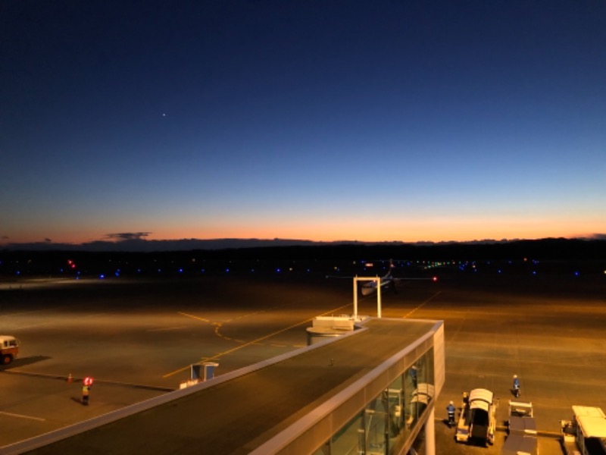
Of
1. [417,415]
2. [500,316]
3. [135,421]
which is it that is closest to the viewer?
[135,421]

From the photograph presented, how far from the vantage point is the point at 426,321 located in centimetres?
2616

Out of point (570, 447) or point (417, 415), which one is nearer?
point (417, 415)

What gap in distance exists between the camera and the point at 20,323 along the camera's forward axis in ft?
171

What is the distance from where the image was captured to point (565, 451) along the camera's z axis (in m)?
20.1

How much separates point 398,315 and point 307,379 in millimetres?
48339

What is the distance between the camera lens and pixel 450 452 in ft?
67.8

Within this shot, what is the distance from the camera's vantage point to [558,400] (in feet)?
87.0

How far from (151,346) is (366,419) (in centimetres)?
3217

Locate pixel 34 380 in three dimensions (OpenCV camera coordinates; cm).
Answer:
(-1609, 914, 2900)

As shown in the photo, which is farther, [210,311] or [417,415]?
[210,311]

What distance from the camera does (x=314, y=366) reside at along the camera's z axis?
14828 millimetres

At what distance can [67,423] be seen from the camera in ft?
69.3

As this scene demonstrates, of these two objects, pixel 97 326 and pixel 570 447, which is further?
pixel 97 326

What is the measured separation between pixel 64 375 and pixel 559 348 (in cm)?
3819

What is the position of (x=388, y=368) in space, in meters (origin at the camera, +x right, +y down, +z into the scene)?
(2.27, 3.77, 12.91)

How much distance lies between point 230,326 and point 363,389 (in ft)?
138

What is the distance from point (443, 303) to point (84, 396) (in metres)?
60.4

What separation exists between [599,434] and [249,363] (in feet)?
69.4

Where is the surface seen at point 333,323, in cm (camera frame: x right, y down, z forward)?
(162, 506, 2558)

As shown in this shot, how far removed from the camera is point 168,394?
1099cm

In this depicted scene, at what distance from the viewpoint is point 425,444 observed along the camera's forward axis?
774 inches

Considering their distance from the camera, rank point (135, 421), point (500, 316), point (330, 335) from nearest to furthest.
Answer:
1. point (135, 421)
2. point (330, 335)
3. point (500, 316)
